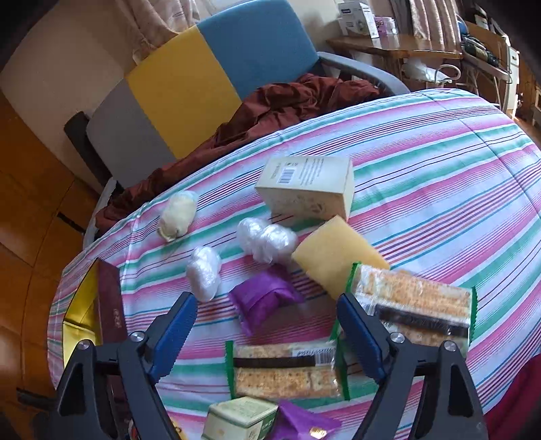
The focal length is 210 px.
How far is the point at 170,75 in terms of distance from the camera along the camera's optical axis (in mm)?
581

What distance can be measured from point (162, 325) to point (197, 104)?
2.844 feet

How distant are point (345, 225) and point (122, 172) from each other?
1.101m

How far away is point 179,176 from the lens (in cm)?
39.9

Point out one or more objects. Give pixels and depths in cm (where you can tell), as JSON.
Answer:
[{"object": "purple wrapper", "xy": [300, 425]}, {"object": "yellow sponge", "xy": [334, 254], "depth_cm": 16.1}, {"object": "cracker packet", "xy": [285, 371], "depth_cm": 14.1}]

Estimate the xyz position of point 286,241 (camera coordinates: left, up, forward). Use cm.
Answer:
(-1.8, -0.5, 18.8)

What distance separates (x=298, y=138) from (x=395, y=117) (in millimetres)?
180

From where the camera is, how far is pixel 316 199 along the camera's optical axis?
19.6 cm

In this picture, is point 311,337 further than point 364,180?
No

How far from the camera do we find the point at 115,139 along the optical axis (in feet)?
2.381

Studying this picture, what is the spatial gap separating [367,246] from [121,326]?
0.350 meters

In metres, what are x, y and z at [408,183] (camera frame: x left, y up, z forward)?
(-0.172, 0.064, 0.201)

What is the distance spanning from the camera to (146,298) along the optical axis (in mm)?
267

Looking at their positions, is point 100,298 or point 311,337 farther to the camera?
point 100,298

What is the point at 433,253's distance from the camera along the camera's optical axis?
0.508ft

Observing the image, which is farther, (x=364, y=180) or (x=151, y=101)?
(x=151, y=101)

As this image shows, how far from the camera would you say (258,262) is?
212 millimetres

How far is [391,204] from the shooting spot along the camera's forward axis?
19.9cm
